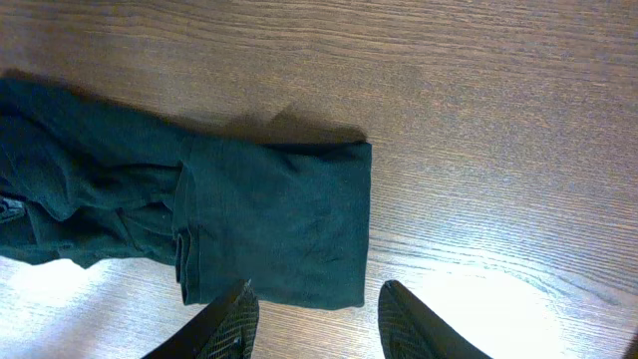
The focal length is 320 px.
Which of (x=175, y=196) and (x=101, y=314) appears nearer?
(x=175, y=196)

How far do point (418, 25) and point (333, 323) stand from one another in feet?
0.880

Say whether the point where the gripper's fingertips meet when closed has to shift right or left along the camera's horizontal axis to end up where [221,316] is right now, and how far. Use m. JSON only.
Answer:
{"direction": "left", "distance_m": 0.020}

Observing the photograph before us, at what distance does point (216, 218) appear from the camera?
0.921ft

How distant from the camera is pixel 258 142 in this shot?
0.931 ft

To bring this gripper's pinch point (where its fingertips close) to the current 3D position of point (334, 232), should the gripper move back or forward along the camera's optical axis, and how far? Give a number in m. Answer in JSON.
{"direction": "forward", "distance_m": 0.177}

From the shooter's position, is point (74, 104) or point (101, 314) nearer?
point (74, 104)

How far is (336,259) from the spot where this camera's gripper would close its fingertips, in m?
0.186

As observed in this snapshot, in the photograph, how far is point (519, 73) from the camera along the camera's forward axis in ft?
0.805

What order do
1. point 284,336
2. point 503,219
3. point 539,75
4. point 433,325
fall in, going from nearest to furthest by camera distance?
point 433,325 < point 539,75 < point 503,219 < point 284,336

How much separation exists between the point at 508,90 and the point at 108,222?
0.361 m

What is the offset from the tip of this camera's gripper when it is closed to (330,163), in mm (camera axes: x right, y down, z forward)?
(12, -47, 164)

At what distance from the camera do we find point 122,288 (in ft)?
1.088

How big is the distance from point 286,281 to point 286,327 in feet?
0.188

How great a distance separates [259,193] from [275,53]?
11.8 cm

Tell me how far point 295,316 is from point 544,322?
0.716 ft

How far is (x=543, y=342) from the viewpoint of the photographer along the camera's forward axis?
277mm

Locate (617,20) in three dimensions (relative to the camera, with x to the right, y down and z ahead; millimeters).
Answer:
(217, -113, 231)

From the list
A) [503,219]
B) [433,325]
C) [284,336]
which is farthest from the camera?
[284,336]

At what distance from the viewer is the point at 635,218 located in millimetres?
251

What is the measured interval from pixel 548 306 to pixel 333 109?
0.247 meters

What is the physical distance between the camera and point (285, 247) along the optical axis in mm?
280

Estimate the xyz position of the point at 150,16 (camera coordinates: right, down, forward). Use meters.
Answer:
(-0.145, -0.141, 0.280)

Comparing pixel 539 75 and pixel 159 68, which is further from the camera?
pixel 159 68

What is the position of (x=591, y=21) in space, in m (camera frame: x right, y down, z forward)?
(0.201, -0.114, 0.233)

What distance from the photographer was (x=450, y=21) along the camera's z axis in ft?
0.809

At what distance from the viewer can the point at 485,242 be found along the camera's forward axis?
270 mm
